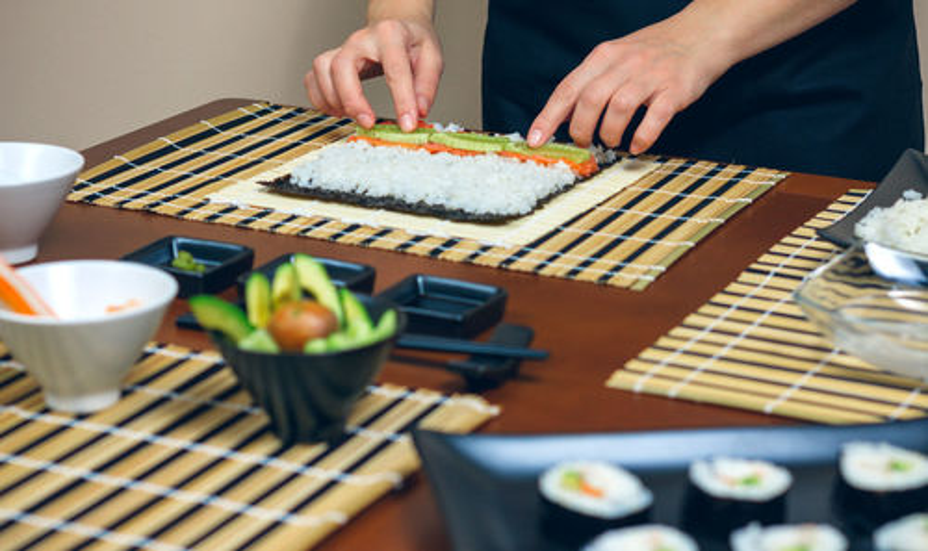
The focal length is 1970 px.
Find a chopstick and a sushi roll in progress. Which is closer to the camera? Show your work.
Chopstick: at (466, 347), depth ≈ 112.9 cm
Sushi roll in progress: at (442, 173), depth ≈ 148.9 cm
Depths: 112.9 < 148.9
Answer: chopstick
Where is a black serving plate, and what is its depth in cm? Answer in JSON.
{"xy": [331, 266], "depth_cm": 124.1}
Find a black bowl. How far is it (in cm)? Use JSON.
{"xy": [310, 383], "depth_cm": 101.4}
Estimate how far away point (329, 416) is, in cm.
103.8
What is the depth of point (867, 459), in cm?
98.5
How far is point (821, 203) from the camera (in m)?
1.478
